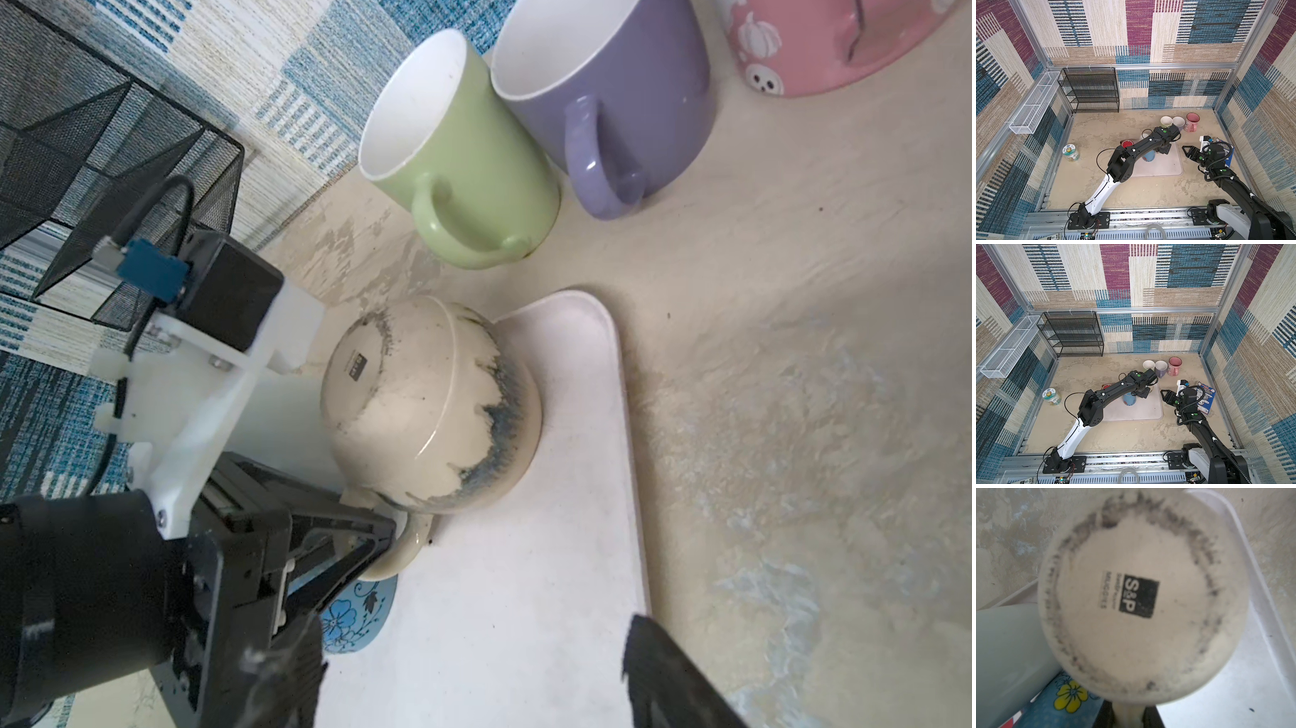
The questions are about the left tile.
The end effector reaches the white tray located at <502, 655> with its fingertips after moving twelve millimetres right, one hundred twenty-five millimetres down and eighty-seven millimetres forward.
